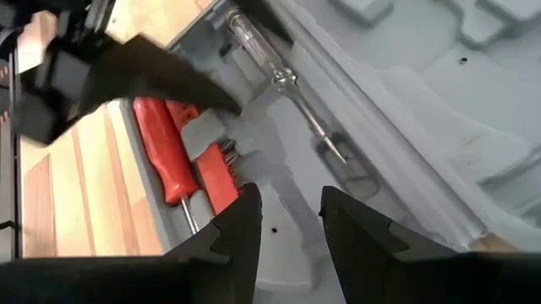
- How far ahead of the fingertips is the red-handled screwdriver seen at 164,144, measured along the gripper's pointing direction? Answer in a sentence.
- The red-handled screwdriver seen at 164,144 lies ahead of the gripper tips, along the gripper axis, by 63 mm.
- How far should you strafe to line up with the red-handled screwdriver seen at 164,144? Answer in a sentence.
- The side offset from the fingertips to the red-handled screwdriver seen at 164,144 works out to 75 mm to the left.
